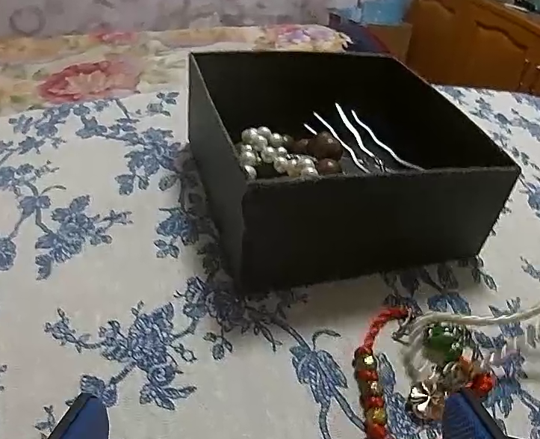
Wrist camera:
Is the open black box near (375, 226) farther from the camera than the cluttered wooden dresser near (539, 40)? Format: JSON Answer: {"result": false}
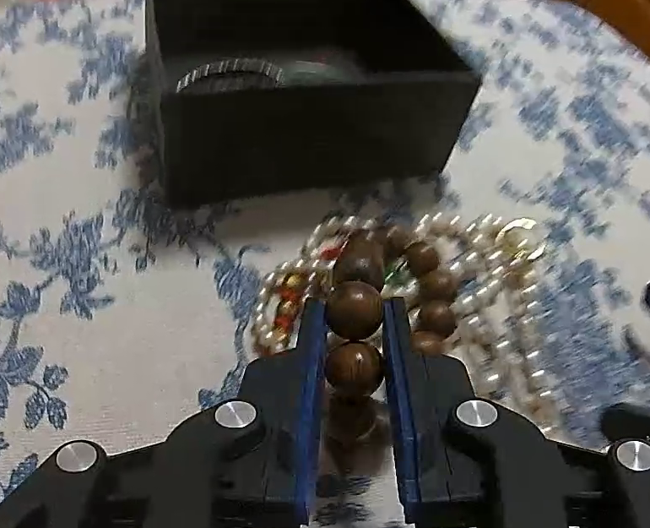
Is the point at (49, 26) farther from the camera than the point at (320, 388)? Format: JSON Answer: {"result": true}
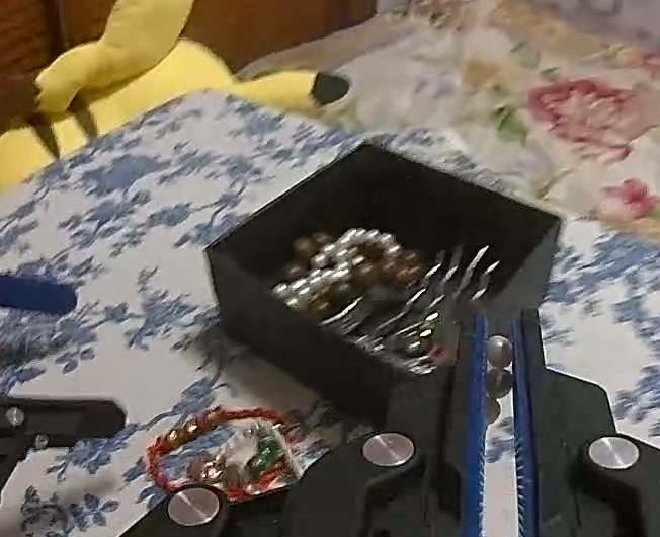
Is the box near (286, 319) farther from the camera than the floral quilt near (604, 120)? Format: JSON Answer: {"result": false}
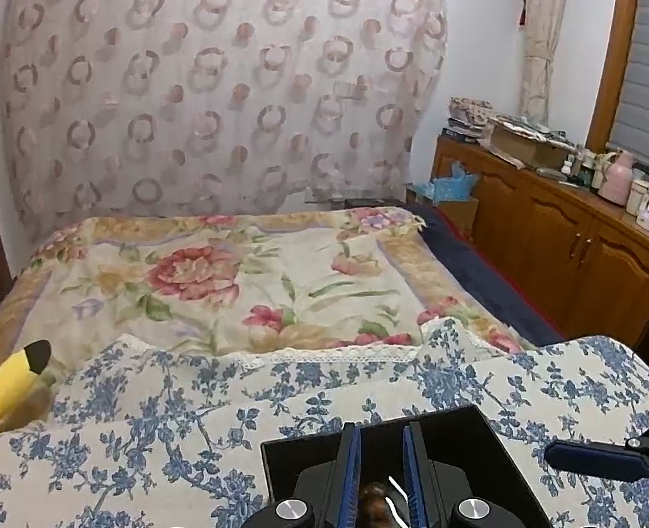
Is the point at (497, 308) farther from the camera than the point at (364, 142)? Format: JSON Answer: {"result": false}
